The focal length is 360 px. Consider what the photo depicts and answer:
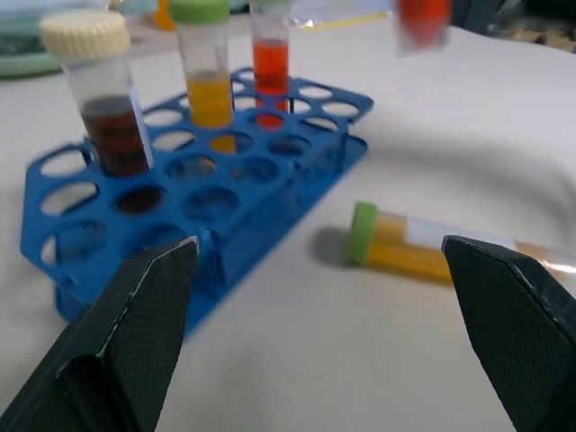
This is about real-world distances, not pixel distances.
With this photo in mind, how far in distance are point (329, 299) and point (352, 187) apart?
10.4 cm

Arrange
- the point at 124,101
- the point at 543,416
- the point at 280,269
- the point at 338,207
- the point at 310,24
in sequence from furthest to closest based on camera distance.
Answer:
the point at 310,24
the point at 338,207
the point at 280,269
the point at 124,101
the point at 543,416

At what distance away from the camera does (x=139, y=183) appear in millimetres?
194

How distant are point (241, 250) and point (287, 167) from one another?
54 mm

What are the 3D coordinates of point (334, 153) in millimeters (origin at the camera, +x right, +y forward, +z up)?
(35, 273, 50)

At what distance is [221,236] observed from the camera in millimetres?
166

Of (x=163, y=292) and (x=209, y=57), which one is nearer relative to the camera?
(x=163, y=292)

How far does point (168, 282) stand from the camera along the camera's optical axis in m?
0.080

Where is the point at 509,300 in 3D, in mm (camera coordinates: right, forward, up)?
(45, 71, -16)

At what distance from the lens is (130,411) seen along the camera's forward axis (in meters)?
0.062

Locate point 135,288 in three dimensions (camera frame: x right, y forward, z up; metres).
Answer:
(-0.029, 0.067, -0.013)

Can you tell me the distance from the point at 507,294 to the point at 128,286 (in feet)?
0.247

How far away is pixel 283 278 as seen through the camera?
19.9cm

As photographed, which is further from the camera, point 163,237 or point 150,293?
point 163,237

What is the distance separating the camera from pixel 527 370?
0.216 feet

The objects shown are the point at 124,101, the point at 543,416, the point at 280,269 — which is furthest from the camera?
the point at 280,269

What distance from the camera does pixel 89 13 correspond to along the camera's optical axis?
0.162 metres

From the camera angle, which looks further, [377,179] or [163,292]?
[377,179]

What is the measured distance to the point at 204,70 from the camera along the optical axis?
0.715 feet

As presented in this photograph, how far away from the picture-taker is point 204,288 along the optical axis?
7.24 inches

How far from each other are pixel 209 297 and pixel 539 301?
0.490ft

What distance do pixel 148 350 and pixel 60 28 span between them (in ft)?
0.479

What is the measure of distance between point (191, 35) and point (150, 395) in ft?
0.642
